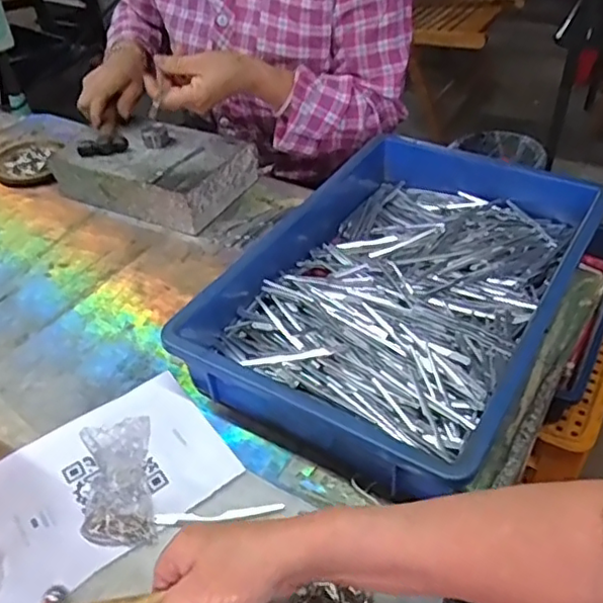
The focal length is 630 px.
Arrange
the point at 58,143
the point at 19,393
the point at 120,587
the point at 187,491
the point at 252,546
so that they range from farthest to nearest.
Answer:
the point at 58,143 → the point at 19,393 → the point at 187,491 → the point at 120,587 → the point at 252,546

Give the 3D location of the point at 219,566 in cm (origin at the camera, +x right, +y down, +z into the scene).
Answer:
(-4.7, 15.1, 35.9)

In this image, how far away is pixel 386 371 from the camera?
0.55m

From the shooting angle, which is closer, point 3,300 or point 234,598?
point 234,598

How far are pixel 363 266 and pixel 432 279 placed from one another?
0.240 feet

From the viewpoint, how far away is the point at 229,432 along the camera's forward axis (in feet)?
1.82

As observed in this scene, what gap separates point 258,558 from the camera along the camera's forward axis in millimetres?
360

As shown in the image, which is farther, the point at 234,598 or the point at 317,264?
the point at 317,264

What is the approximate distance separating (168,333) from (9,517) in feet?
0.62

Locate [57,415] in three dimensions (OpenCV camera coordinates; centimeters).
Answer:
(-22.4, 10.4, 57.7)

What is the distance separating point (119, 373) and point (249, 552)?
0.30 m

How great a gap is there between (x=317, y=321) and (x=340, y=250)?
0.13 m

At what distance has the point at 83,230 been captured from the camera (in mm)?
779

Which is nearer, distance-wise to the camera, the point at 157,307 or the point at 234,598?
the point at 234,598

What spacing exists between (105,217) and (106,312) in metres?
0.17

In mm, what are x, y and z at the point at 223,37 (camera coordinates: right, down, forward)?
(-107, -359, 858)

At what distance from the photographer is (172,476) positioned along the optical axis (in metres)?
0.53

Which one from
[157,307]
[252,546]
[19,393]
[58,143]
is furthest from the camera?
[58,143]

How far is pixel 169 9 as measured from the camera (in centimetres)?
89.8

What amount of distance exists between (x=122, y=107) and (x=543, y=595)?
763 mm

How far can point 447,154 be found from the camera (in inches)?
29.43

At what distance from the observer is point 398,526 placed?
358mm

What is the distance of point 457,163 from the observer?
74.8 centimetres
